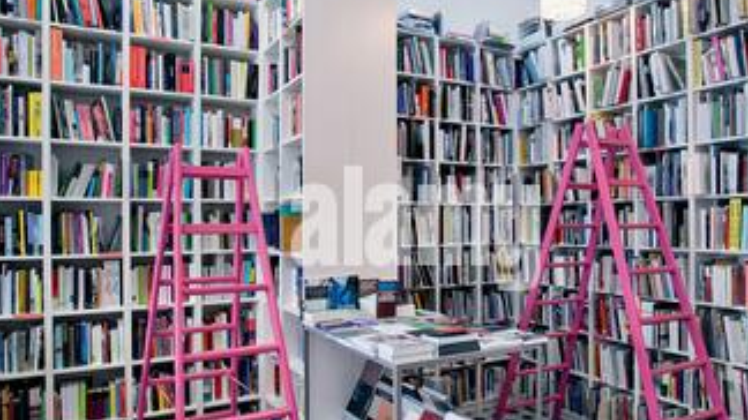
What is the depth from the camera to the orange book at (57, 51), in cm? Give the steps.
Edges: (57, 29), (56, 80)
Real size parallel to the image plane ≈ 28.0 cm
Size in the image = √((57 − 56)² + (80 − 29)²) = 51 px
Focal length ≈ 560 px
Depth = focal length × real size ÷ size in the image = 560 × 28.0 ÷ 51 = 307.5 cm
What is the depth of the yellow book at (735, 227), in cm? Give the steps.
Edges: (736, 198), (735, 250)
Real size parallel to the image plane ≈ 27.9 cm
Size in the image = √((736 − 735)² + (250 − 198)²) = 52 px
Depth = focal length × real size ÷ size in the image = 560 × 27.9 ÷ 52 = 300.5 cm
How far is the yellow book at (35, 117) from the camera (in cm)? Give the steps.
Edges: (35, 91), (35, 138)
Real size parallel to the image plane ≈ 25.2 cm
Size in the image = 138 − 91 = 47 px
Depth = focal length × real size ÷ size in the image = 560 × 25.2 ÷ 47 = 300.3 cm
